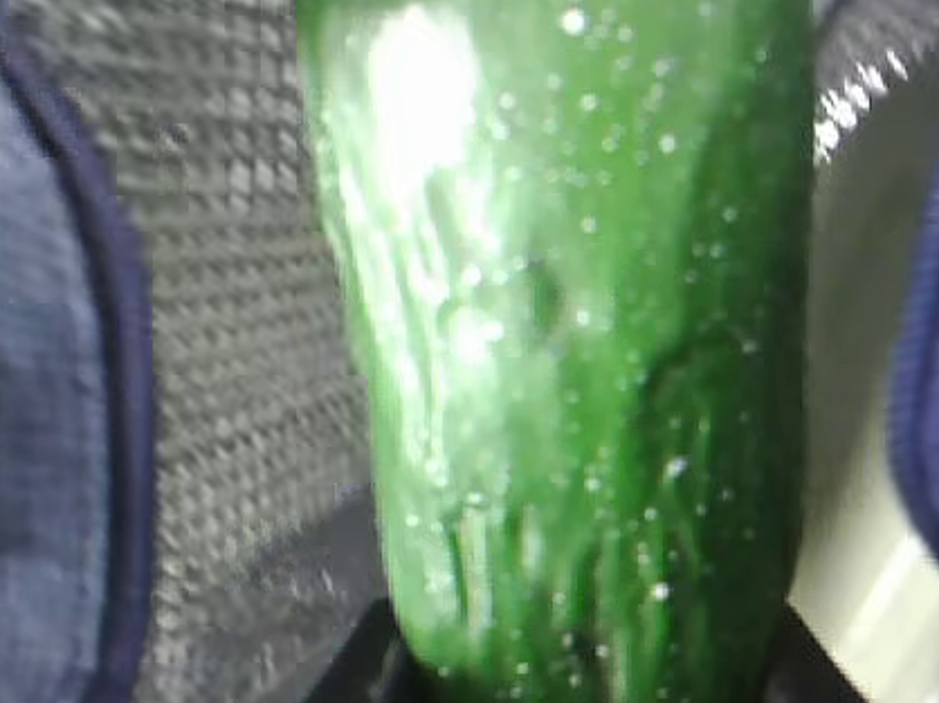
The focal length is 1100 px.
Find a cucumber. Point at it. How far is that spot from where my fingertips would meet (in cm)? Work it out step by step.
Where the fingertips would meet: at (578, 673), depth ≈ 12.1 cm
Cucumber: at (562, 133), depth ≈ 7.6 cm
Forward = object depth - fingertip depth = 7.6 - 12.1 = -4.5 cm
Right of the fingertips ≈ -0.1 cm
Down from the fingertips ≈ -4.7 cm
Straight-line distance = sqrt(forward^2 + right^2 + down^2) = sqrt((-4.5)^2 + (-0.1)^2 + (-4.7)^2) = 6.5 cm
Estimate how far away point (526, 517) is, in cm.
8.5
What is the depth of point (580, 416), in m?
0.082
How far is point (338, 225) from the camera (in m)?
0.084
